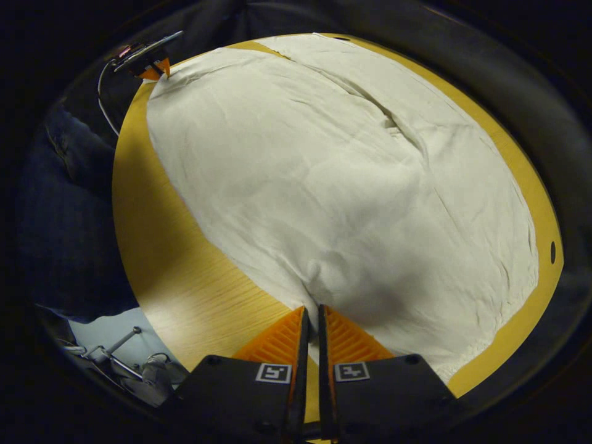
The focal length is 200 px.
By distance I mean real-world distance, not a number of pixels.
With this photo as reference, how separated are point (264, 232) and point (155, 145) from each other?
218 millimetres

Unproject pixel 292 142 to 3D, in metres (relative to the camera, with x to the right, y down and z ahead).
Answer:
(-0.005, -0.090, 0.184)

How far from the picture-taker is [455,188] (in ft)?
0.54

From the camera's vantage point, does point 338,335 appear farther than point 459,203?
No

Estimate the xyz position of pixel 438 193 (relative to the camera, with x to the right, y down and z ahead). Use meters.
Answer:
(0.143, -0.034, 0.163)

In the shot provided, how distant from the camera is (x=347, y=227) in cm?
16.0

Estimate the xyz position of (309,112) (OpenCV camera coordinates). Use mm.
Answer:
(13, -142, 196)

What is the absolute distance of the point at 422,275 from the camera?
0.15 meters

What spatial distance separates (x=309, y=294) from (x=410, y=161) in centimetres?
17.5

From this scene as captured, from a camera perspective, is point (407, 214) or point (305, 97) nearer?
point (407, 214)

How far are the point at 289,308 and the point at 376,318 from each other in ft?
0.25

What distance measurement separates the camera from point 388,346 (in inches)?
5.37

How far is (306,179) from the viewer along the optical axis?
0.557 ft

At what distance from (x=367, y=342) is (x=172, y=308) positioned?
0.18 m

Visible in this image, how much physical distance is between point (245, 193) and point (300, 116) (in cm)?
11.7

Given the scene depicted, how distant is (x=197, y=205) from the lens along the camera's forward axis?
0.576 ft

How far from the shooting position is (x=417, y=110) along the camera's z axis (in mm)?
199

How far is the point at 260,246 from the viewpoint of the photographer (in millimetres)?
159

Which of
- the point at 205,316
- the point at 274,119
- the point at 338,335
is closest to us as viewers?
the point at 338,335

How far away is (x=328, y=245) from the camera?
15.8 cm

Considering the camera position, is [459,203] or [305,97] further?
[305,97]

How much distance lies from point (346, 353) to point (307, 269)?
0.274ft

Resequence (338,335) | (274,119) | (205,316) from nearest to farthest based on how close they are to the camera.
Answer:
1. (338,335)
2. (205,316)
3. (274,119)
